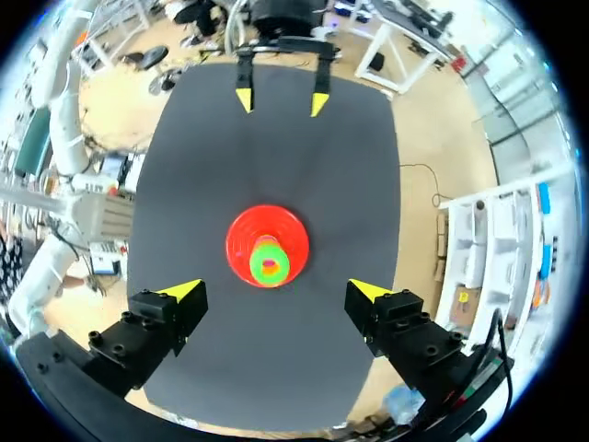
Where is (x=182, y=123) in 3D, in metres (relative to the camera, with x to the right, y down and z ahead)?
(-0.266, -0.241, 0.425)

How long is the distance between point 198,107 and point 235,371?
70.0cm

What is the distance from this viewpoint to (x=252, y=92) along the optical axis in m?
0.233

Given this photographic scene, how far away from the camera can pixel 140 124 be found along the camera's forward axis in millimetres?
1131

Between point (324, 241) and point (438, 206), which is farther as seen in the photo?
point (438, 206)

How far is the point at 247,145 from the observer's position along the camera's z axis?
0.431 m

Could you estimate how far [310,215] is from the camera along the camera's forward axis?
424 mm

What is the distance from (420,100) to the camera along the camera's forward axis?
1431 millimetres

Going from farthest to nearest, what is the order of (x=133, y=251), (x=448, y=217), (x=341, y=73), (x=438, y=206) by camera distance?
(x=341, y=73) → (x=438, y=206) → (x=448, y=217) → (x=133, y=251)

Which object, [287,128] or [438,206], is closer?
[287,128]

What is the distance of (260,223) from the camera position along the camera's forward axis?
1.280 feet

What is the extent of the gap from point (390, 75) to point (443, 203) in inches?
56.29

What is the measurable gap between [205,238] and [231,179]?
0.467 ft

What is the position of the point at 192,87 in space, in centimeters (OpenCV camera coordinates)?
(-26.6, -37.5, 43.8)

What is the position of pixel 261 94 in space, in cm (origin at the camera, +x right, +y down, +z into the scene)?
(-5.7, -32.5, 45.0)

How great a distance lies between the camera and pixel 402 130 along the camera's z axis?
4.403ft

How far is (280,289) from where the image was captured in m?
0.400

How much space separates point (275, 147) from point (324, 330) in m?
0.446

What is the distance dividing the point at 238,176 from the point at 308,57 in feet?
5.749

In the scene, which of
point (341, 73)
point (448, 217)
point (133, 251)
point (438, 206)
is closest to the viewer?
point (133, 251)

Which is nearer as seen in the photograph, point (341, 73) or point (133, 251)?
point (133, 251)

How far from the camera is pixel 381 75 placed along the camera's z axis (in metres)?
1.442

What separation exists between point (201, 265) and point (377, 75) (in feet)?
7.204
